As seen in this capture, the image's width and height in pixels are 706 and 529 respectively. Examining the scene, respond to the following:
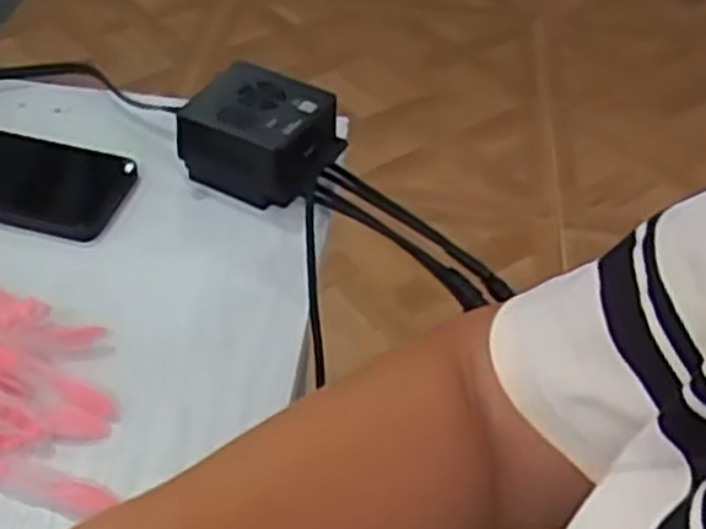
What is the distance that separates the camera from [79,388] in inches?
16.60

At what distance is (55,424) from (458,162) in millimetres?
1659

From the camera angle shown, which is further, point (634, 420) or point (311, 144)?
point (311, 144)

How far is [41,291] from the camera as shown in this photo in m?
0.468

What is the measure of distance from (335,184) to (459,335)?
0.651ft

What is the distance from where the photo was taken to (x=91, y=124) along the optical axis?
1.943 feet

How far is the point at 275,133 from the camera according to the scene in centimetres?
52.7

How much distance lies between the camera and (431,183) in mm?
1941

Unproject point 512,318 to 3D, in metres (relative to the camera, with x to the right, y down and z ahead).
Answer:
(0.063, 0.022, 0.362)

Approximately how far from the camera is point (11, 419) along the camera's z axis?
1.308 ft

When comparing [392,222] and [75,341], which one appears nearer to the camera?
[75,341]

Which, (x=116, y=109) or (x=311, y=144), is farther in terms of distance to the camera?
(x=116, y=109)

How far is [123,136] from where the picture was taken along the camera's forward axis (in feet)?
1.911

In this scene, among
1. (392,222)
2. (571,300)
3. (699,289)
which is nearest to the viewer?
(699,289)

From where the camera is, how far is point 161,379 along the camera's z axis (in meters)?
0.437

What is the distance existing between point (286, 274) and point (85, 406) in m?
0.139

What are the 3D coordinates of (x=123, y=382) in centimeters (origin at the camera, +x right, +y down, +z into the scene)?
(-11.5, 5.9, 43.2)

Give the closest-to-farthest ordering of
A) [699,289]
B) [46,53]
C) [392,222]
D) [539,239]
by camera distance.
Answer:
[699,289]
[392,222]
[539,239]
[46,53]

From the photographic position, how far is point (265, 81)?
572mm

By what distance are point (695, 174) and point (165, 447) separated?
1.822 m

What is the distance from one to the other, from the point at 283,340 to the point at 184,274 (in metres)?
0.076

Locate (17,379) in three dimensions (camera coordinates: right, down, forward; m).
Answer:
(-0.162, 0.056, 0.412)

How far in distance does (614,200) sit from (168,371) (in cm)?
159.4
